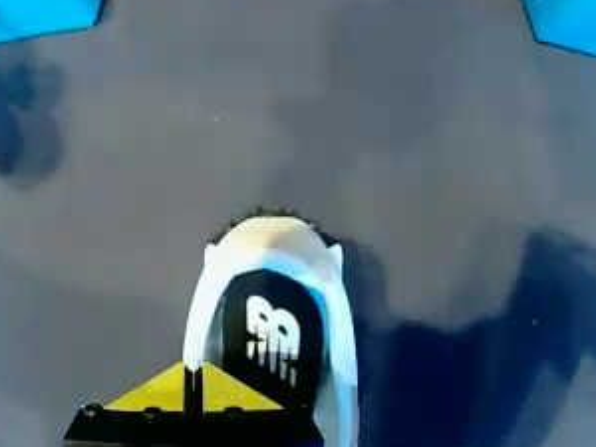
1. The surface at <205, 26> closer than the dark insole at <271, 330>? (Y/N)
N.
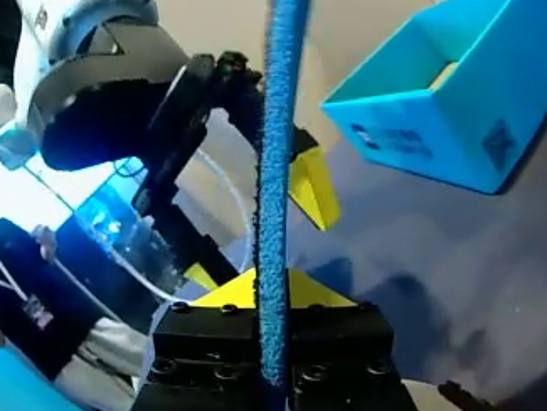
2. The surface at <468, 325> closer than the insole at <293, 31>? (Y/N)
N.
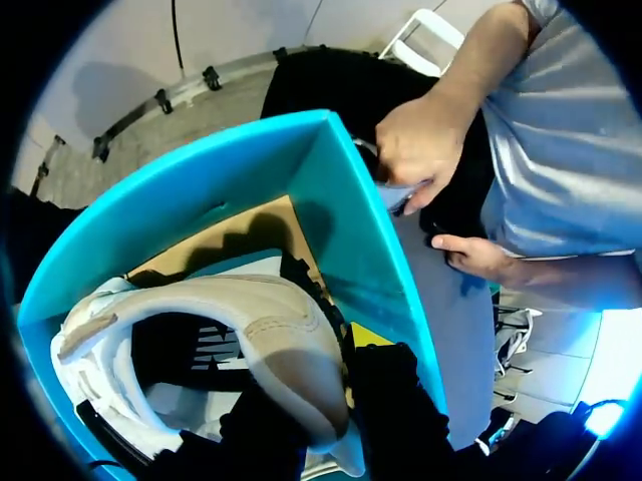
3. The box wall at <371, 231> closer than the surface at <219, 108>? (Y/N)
Y.
